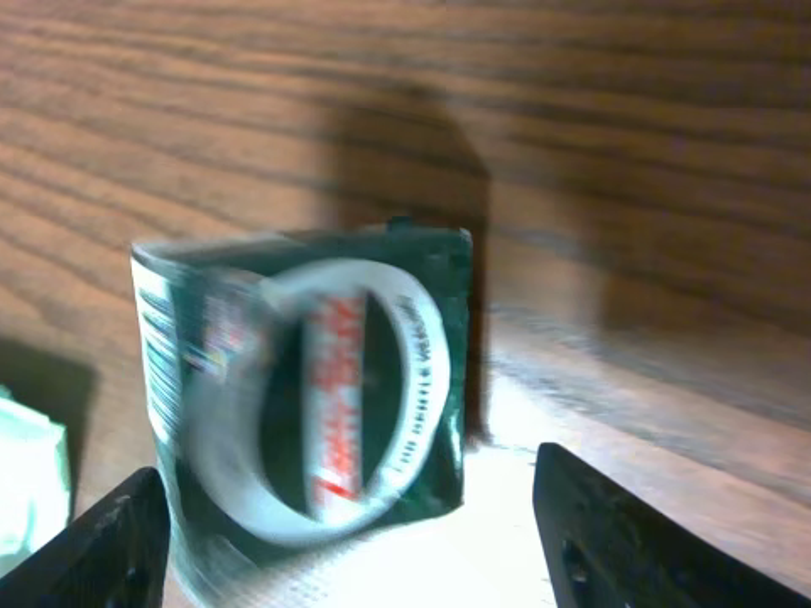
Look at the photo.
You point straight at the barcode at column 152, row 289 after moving 30 millimetres left and 35 millimetres up.
